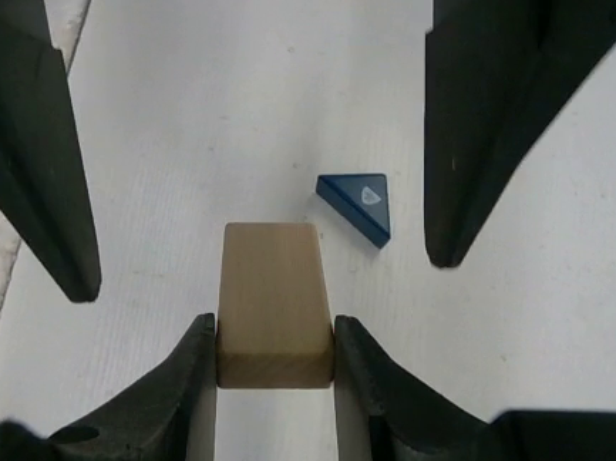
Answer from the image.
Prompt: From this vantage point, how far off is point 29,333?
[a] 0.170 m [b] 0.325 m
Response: b

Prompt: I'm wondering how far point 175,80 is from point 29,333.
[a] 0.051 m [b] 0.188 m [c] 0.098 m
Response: b

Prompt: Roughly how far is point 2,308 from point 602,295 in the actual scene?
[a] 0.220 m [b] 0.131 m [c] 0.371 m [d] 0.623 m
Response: c

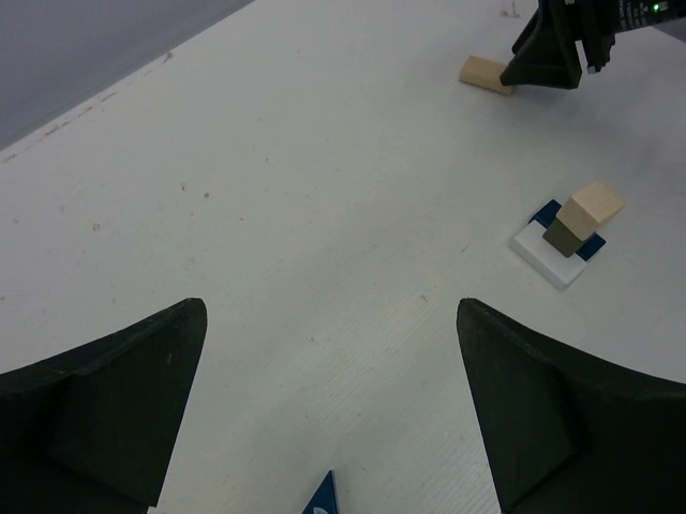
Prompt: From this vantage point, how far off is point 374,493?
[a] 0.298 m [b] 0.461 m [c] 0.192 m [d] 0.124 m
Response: a

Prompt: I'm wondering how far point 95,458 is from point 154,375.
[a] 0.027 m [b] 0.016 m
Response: a

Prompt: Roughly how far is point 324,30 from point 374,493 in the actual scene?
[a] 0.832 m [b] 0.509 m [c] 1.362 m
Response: b

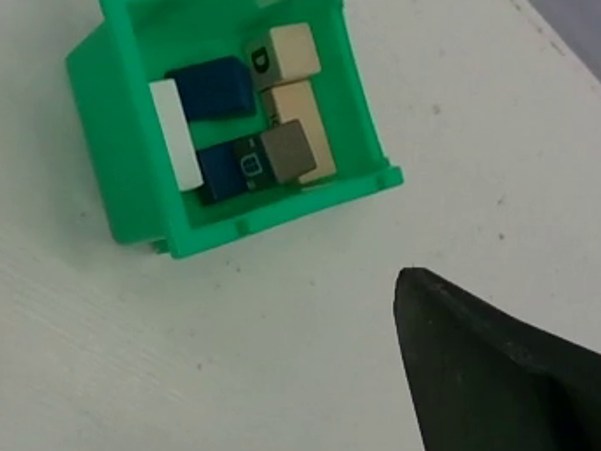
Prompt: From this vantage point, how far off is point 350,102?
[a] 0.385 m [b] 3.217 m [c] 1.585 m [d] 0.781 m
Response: a

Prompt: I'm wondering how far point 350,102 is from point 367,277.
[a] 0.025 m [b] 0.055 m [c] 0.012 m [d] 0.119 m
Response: d

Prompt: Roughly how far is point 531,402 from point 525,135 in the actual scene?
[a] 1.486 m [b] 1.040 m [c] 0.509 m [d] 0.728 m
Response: c

